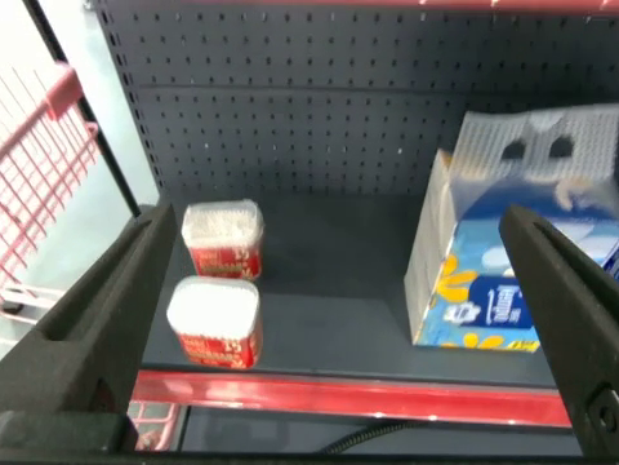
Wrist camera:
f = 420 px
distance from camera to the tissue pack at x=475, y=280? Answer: 382 mm
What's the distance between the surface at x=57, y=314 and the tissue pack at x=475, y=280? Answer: 359 mm
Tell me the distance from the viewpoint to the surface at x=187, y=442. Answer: 801 mm
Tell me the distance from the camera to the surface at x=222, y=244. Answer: 491 mm
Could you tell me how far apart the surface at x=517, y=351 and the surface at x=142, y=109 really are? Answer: 554 mm
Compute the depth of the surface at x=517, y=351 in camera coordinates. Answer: 474 mm
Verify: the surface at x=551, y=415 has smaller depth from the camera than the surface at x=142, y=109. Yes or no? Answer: yes
